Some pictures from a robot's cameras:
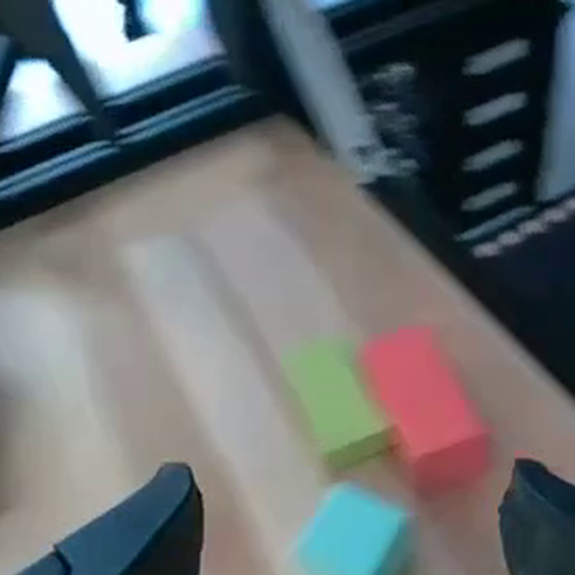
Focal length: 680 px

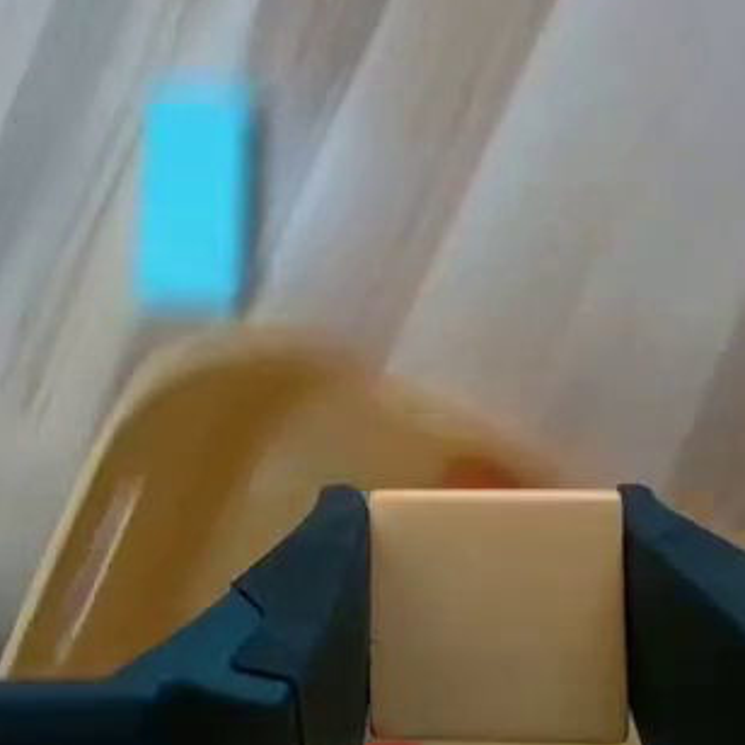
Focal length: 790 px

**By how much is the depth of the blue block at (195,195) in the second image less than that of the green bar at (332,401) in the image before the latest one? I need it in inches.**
2.8 inches.

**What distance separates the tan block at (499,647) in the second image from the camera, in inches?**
3.5 inches.

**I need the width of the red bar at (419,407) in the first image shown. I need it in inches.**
1.3 inches.

